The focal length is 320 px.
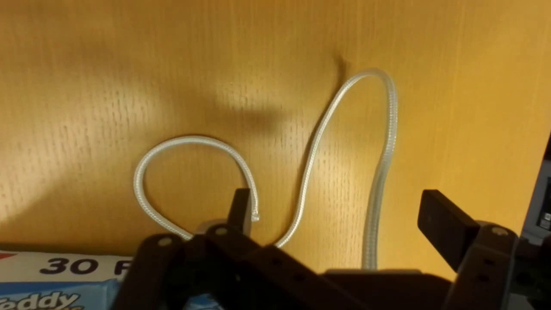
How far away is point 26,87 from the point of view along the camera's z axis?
8.21 inches

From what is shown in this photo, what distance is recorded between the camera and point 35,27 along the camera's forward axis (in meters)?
0.201

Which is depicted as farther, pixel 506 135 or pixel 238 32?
pixel 506 135

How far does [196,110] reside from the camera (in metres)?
0.240

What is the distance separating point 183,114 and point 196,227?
0.311 feet

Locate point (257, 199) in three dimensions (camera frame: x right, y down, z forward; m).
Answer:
(-0.017, 0.036, 0.262)

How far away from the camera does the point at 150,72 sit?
226 mm

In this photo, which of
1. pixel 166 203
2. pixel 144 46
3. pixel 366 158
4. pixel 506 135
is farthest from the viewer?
pixel 506 135

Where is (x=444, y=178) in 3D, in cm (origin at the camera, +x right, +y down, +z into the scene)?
(16.7, 2.2, 31.6)

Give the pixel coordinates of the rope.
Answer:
(390,137)

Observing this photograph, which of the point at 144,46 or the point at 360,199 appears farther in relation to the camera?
the point at 360,199

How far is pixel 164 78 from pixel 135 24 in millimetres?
39

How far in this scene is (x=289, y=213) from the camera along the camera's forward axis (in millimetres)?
283

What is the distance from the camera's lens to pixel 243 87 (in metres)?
0.245

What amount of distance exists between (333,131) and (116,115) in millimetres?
171

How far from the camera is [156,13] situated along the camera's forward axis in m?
0.216

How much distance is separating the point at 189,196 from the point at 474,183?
0.937 feet

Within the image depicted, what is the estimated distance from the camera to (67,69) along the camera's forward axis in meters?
0.212
